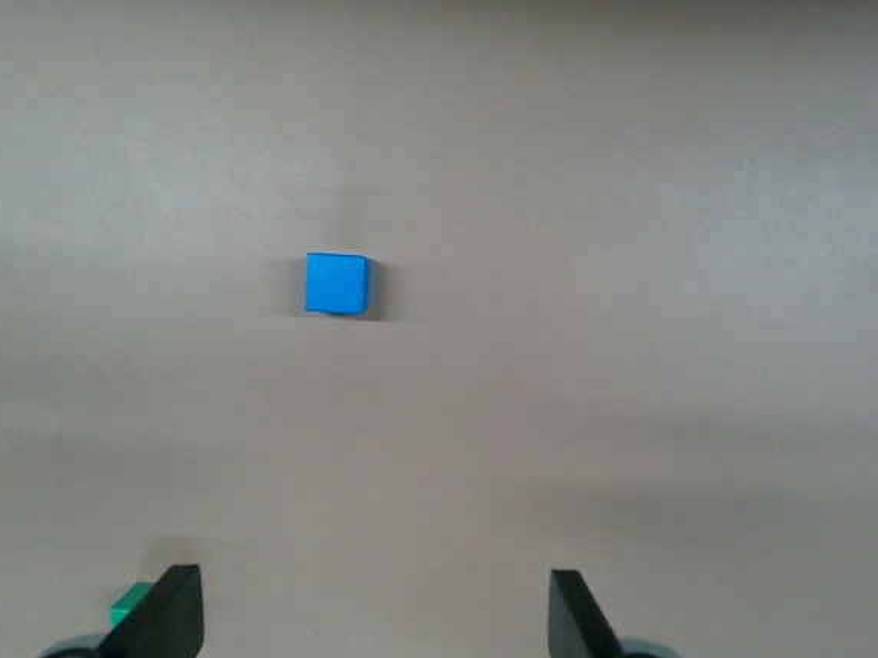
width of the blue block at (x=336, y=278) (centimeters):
5.2
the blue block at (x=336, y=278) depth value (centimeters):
49.0
